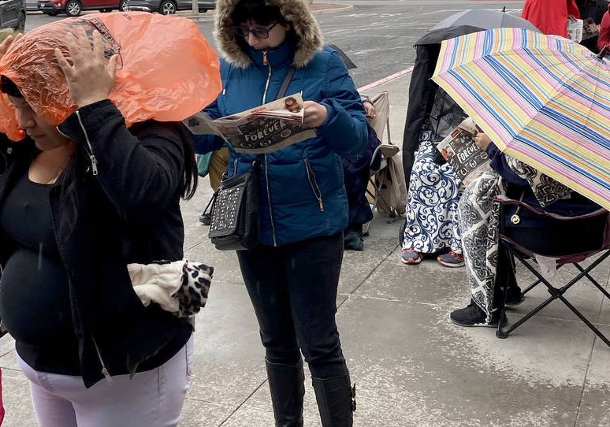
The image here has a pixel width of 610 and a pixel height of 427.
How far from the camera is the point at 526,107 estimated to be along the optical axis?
12.2ft

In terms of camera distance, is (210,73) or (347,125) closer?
(210,73)

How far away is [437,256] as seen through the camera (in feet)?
18.5

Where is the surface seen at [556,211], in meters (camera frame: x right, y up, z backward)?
(1.28, 0.01, -4.15)

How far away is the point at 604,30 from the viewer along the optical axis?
9.66 metres

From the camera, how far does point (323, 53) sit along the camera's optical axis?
2999 mm

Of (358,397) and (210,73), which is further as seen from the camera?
(358,397)

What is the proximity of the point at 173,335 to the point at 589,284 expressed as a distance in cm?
362

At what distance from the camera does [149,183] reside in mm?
1980

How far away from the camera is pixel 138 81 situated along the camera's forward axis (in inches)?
81.3

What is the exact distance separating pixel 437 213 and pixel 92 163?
3968mm

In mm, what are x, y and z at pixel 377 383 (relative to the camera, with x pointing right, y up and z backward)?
(345, -811, -3947)

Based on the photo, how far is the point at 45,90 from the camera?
193cm

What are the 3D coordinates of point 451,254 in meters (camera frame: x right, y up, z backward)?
(0.99, -0.28, -5.59)

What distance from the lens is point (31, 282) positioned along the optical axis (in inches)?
83.4

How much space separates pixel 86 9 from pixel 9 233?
115 ft

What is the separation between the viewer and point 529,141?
3.63 metres

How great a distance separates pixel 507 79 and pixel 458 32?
6.57 feet

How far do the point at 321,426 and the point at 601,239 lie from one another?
5.79 feet

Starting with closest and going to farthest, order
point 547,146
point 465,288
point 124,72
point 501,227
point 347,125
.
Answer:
point 124,72
point 347,125
point 547,146
point 501,227
point 465,288

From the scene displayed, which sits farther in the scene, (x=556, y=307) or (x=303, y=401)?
(x=556, y=307)

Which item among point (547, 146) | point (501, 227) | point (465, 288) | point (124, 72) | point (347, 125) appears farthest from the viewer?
point (465, 288)

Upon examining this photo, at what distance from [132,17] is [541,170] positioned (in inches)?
82.7
